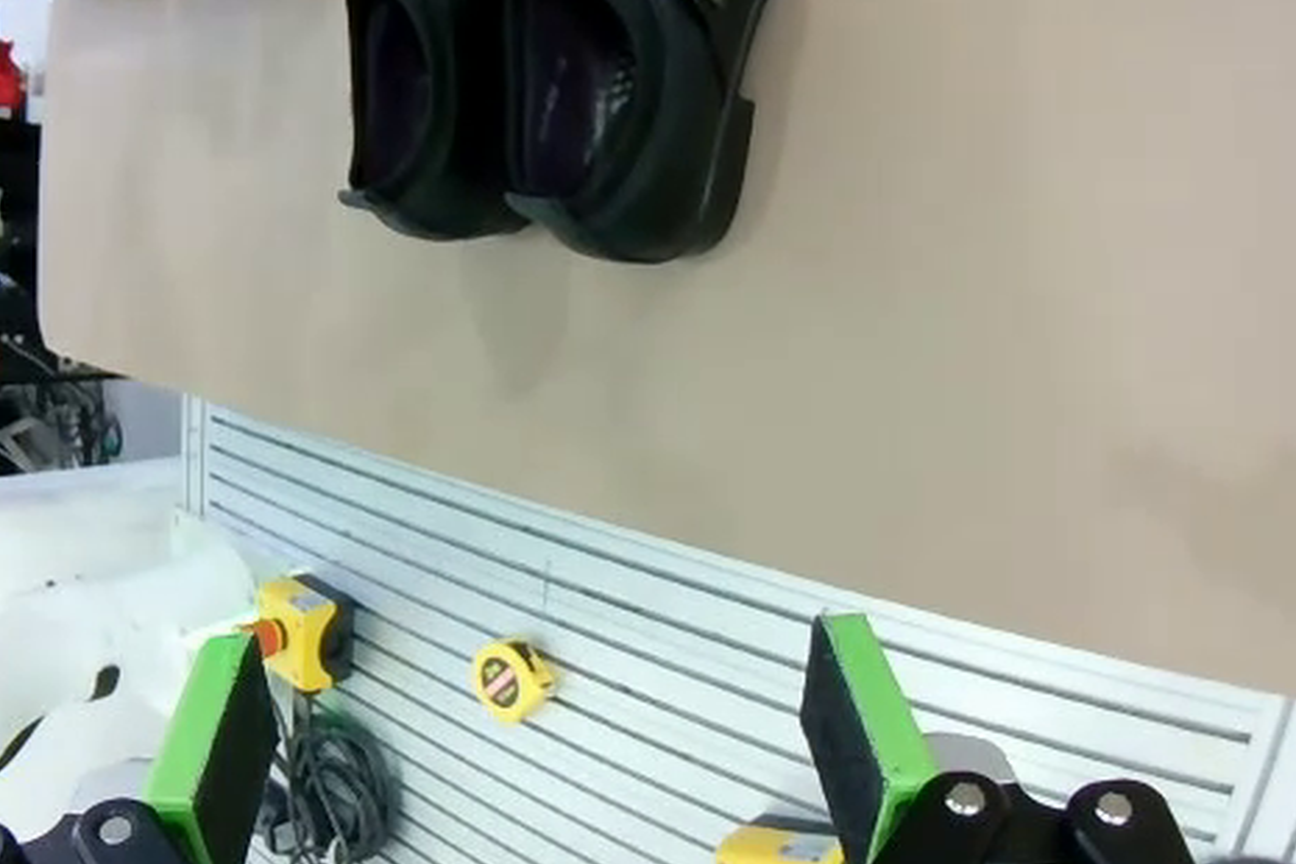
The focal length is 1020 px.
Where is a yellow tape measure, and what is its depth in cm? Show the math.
Location: (511, 678)
Edges: (488, 645), (532, 710)
Size in pixels = √((532 − 488)² + (710 − 645)²) = 78 px
Physical size ≈ 5.8 cm
Depth = focal length × physical size ÷ size in pixels = 1020 × 5.8 ÷ 78 = 75.8 cm
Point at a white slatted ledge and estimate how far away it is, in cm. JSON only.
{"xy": [561, 831], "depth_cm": 71.6}
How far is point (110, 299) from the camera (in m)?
0.85
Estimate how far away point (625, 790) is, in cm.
67.3
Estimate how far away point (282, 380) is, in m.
0.68
